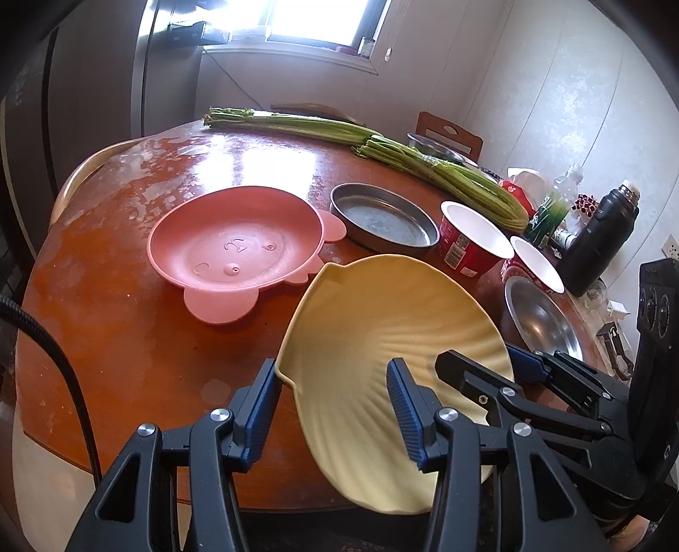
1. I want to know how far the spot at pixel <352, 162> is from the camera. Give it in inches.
Maybe 17.9 inches.
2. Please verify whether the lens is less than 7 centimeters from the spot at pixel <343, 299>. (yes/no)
no
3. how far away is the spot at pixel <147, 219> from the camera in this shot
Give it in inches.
Depth: 8.4 inches.
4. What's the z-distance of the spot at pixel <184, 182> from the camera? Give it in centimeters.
27.2 centimeters from the camera.
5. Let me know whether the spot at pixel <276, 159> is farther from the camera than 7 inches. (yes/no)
yes
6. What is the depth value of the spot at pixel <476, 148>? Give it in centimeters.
Depth: 112.3 centimeters.
